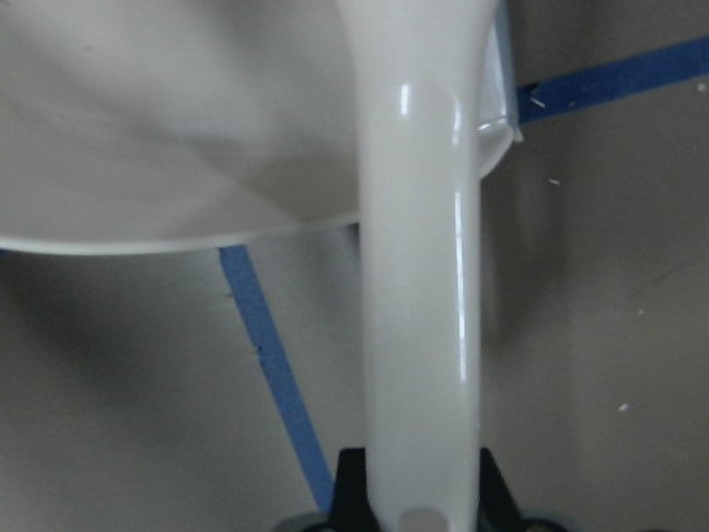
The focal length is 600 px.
Q1. Which is further off, pixel column 169, row 463 or pixel column 262, row 47?
A1. Pixel column 169, row 463.

Q2. Which is further off, pixel column 148, row 143 or pixel column 401, row 418?
A2. Pixel column 148, row 143.

Q3. Which is further off, pixel column 463, row 471 or pixel column 549, row 336?
A3. Pixel column 549, row 336.

Q4. What's the range from the camera to pixel column 43, row 380 (centimetres)? No need to be exact. Say it as you would aloud.
A4. Twenty-two centimetres.

